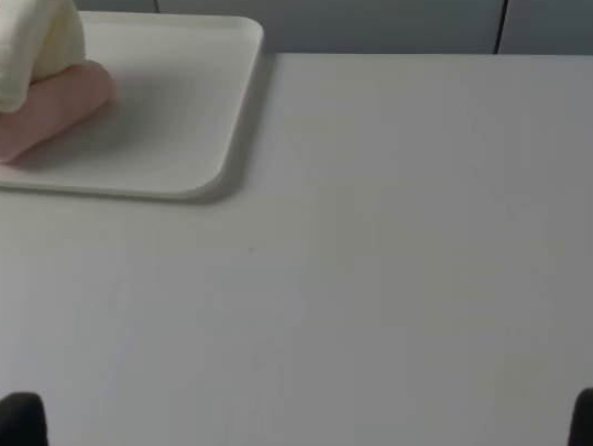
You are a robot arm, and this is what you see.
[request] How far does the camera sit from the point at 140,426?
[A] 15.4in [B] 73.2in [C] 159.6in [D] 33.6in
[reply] [A] 15.4in
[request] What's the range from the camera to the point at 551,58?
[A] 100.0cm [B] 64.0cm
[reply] [B] 64.0cm
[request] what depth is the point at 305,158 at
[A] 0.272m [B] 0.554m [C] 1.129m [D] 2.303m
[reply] [B] 0.554m
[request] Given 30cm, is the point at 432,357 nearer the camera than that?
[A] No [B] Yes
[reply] [A] No
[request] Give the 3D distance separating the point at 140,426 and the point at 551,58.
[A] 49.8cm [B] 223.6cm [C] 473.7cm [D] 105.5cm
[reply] [A] 49.8cm
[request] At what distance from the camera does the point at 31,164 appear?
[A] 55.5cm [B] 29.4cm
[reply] [A] 55.5cm
